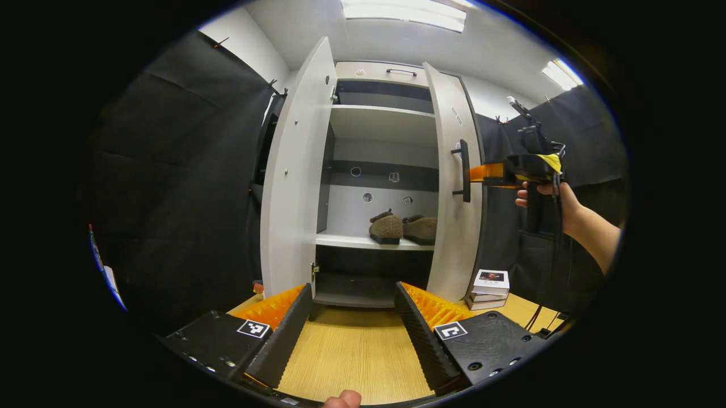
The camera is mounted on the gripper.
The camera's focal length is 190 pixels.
- Report the depth value at the tall white shoe cabinet seen at (380, 122). Report lengths in mm. Leave out the unit.
= 565
- Please report how much more distance separates the camera from the spot at pixel (375, 119) than from the spot at pixel (278, 167). Report lengths in mm. Leave out the unit.
= 319
- distance from camera to the spot at pixel (332, 334)? Report lengths in mm. Leave out the unit.
= 402
- Can you tell if the spot at pixel (428, 243) is more than 1000 mm away from the camera?
= no
